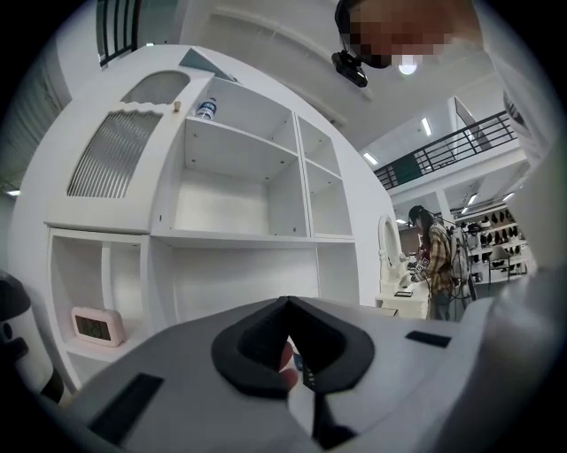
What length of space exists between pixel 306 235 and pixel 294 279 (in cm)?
31.6

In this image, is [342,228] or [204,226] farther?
[342,228]

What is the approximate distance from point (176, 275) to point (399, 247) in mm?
2331

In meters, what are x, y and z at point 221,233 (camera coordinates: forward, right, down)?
(0.263, -0.132, 0.009)

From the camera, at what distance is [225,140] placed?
0.351 meters

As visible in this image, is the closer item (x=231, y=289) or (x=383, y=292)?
(x=231, y=289)

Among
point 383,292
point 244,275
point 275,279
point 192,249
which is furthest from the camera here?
point 383,292

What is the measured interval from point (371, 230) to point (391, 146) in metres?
5.044

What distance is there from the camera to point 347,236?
21.09 inches

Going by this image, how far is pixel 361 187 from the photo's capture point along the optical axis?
124.3 centimetres

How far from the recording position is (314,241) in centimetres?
41.3

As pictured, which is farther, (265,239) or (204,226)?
(204,226)

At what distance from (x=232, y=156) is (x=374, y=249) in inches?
52.79

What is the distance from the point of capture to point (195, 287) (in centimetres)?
39.1

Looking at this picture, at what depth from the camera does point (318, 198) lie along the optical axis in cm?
73.7

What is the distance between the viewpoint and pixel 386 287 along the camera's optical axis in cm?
107.3

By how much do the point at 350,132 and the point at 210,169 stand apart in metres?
5.506

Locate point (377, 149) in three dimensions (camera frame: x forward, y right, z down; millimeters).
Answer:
(4035, 3502, -3031)

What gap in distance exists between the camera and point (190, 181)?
1.448ft

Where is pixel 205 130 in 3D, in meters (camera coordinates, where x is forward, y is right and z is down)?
(0.302, -0.228, -0.285)

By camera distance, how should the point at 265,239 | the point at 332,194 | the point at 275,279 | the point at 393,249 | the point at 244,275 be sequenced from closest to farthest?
1. the point at 265,239
2. the point at 244,275
3. the point at 275,279
4. the point at 332,194
5. the point at 393,249

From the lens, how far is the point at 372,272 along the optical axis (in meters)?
1.050

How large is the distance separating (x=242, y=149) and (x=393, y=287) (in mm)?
1568
